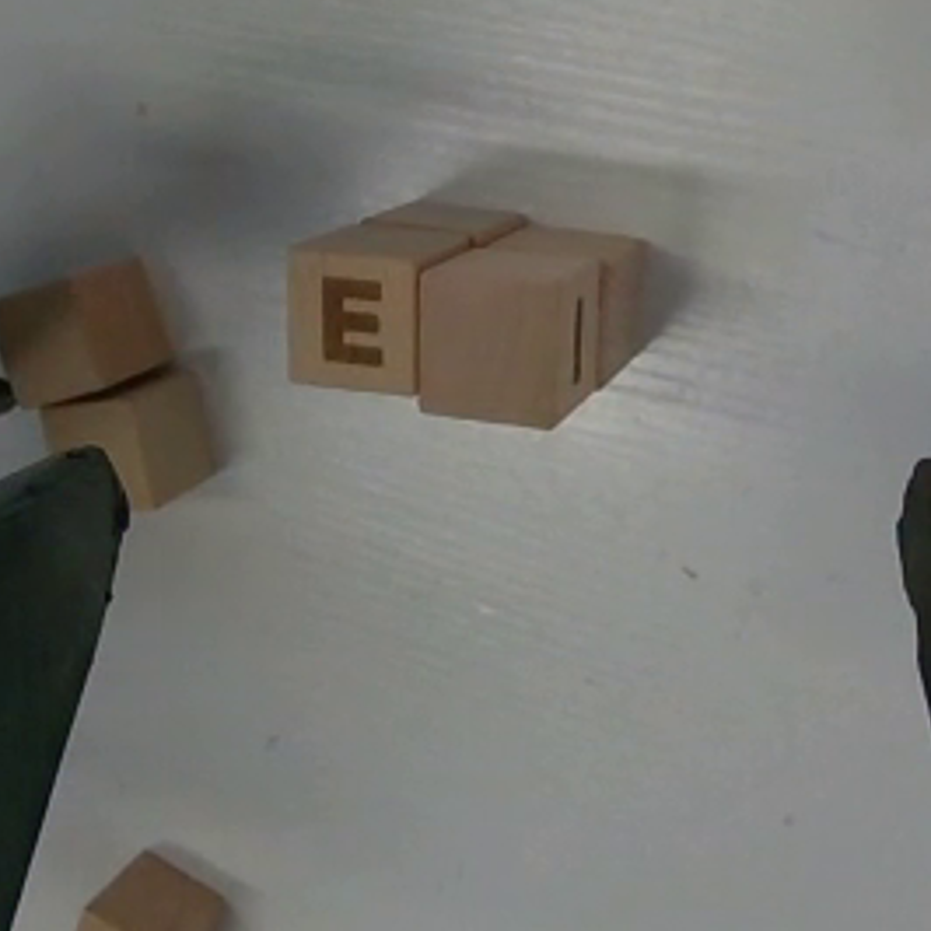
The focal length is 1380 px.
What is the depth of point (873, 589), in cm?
32.4
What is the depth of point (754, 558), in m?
0.332
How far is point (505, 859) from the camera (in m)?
0.374
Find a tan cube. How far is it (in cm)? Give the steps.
Location: (512, 320)
Opposite edges: (421, 327), (592, 341)
Apparent size = √((592 - 421)² + (341 - 327)²) = 172 px
True size ≈ 3.5 cm
Depth = focal length · true size / apparent size = 1380 · 3.5 / 172 = 28.1 cm
